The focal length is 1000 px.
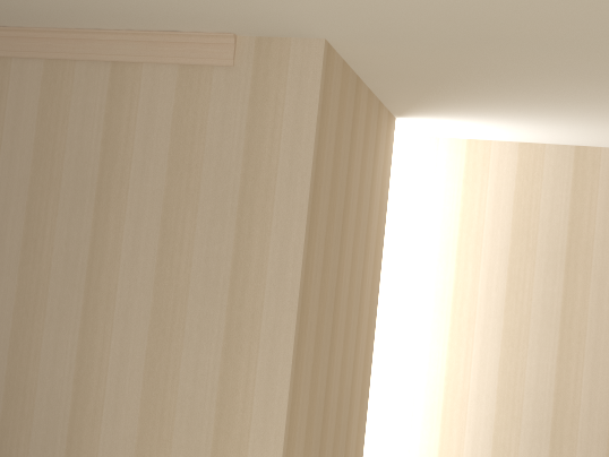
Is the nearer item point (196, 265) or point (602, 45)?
point (602, 45)

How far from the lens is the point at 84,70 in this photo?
13.7ft

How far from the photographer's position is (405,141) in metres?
6.39

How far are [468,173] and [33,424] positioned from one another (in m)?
3.25

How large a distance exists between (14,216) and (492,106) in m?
2.42

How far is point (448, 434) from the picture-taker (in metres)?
6.22

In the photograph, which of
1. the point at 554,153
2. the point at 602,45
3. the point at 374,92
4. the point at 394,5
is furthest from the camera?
the point at 554,153

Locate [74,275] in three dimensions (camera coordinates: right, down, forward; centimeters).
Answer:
(-96, 20, 412)

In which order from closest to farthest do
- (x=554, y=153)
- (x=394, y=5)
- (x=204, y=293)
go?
(x=394, y=5)
(x=204, y=293)
(x=554, y=153)

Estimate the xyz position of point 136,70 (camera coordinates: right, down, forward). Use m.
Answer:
(-0.70, -0.66, 4.12)

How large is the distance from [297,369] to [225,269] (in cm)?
48

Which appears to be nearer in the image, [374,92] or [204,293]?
[204,293]

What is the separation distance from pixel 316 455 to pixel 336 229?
100 centimetres

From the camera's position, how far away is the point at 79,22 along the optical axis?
4014 mm

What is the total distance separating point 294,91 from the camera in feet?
13.0

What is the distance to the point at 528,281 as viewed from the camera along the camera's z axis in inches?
243

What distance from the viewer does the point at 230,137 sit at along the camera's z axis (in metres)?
4.00

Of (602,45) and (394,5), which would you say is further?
(602,45)

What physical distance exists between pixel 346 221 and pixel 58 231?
133cm

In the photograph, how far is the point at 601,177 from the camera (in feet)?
20.1

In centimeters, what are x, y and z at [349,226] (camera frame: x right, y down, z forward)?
(21, -1, 473)

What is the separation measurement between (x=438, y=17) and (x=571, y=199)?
116 inches

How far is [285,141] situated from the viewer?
395cm
